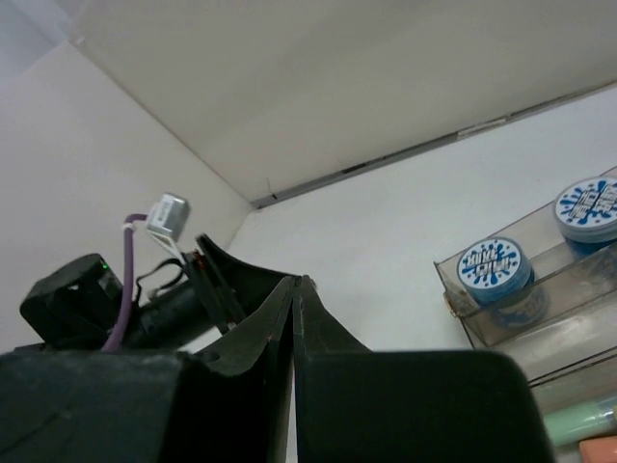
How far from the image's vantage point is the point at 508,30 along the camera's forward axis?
0.533 m

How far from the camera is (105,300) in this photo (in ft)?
1.037

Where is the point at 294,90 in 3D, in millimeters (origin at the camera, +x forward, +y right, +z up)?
(743, -31, 282)

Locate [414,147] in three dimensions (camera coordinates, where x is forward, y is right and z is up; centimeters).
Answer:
(74.5, 20.3, 17.1)

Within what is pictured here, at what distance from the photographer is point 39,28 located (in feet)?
2.803

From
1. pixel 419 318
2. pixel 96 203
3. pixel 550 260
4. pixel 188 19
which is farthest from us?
pixel 96 203

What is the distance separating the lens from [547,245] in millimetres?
407

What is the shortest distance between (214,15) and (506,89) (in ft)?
1.695

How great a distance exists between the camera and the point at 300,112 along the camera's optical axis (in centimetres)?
78.0

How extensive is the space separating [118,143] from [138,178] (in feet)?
0.298

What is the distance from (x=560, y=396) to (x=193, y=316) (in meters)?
0.322

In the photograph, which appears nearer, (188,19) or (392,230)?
(392,230)

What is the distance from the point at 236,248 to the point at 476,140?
0.608 metres

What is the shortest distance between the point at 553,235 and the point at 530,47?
1.012ft

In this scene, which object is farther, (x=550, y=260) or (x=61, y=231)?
(x=61, y=231)

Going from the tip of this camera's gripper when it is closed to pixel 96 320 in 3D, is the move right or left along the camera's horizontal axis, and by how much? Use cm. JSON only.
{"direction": "left", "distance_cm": 17.3}

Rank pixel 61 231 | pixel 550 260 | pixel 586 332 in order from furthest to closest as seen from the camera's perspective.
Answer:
1. pixel 61 231
2. pixel 550 260
3. pixel 586 332

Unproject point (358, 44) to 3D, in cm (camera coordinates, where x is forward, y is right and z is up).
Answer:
(62.8, 7.9, 31.4)

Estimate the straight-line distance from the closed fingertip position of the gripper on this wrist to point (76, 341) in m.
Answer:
0.267

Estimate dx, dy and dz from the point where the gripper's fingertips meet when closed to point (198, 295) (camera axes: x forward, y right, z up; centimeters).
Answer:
(18.8, -9.4, -3.5)

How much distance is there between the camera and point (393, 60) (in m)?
0.627

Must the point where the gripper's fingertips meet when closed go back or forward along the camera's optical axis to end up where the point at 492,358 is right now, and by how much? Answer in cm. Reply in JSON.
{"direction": "back", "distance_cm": 11.5}

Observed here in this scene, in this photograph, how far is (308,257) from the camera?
2.369 feet

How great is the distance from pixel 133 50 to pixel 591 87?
847 millimetres

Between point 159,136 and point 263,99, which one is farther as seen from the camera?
point 159,136

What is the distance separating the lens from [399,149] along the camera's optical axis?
0.765m

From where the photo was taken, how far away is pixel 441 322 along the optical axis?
44.1 cm
